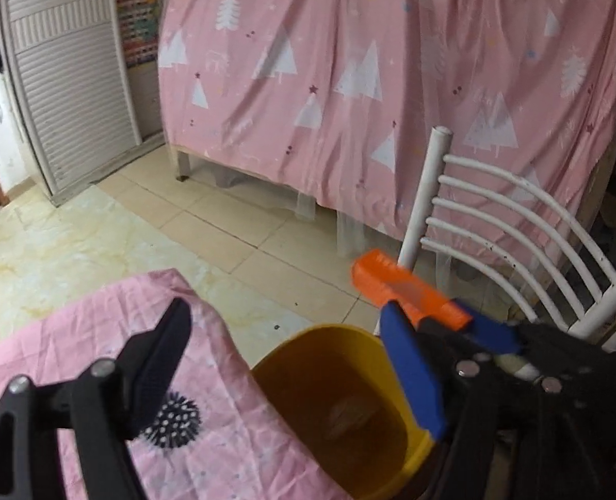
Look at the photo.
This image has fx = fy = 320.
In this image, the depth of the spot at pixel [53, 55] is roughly 1094 mm.
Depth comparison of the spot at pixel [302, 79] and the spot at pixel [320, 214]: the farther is the spot at pixel [320, 214].
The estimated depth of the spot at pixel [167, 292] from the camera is 284 mm.
